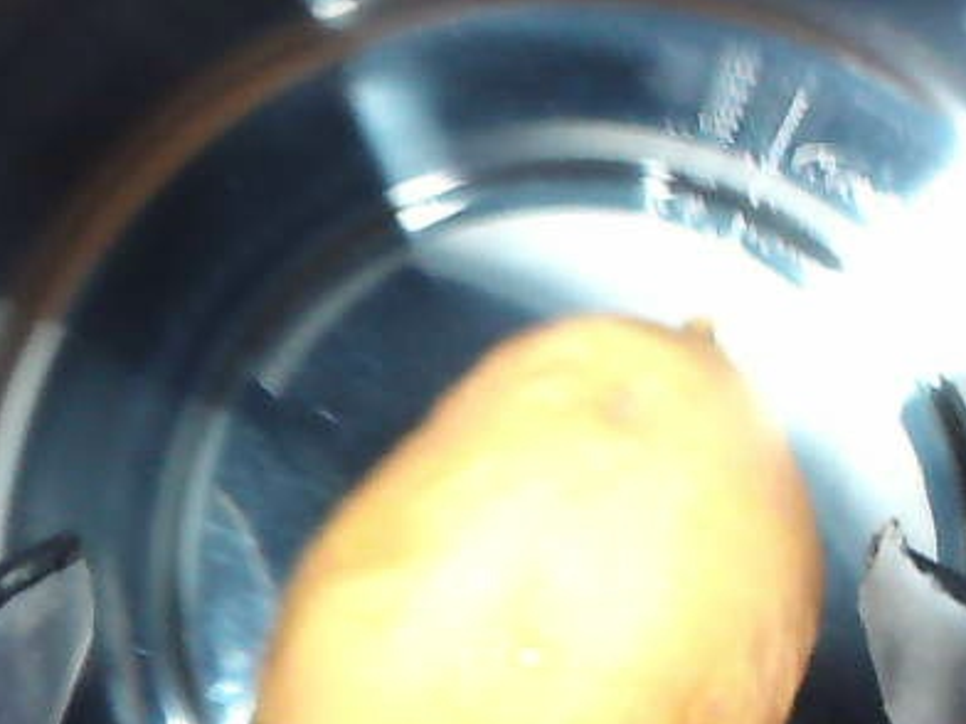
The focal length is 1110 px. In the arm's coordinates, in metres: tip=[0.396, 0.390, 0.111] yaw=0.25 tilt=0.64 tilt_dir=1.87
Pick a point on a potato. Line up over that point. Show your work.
Potato: pixel (523, 624)
Spot straight below the gripper: (479, 563)
Error right in the image ≈ 0.005 m
Error up in the image ≈ -0.008 m
Image right, in the arm's axes = (cos(yaw), sin(yaw)) = (cos(0.25), sin(0.25)) = (0.969, 0.247)
Image up, in the arm's axes = (-sin(yaw), cos(yaw)) = (-0.247, 0.969)
Move = error right * image right + error up * image up = 0.005 * (0.969, 0.247) + (-0.008) * (-0.247, 0.969) = (0.007, -0.007) m
Goal = tip + move = (0.396, 0.390) + (0.007, -0.007) = (0.403, 0.383) m
Distance to move = sqrt(0.007^2 + (-0.007)^2) = 0.010 m
Lined up to begin with (within 0.02 m)? 0.010 < 0.02, so yes
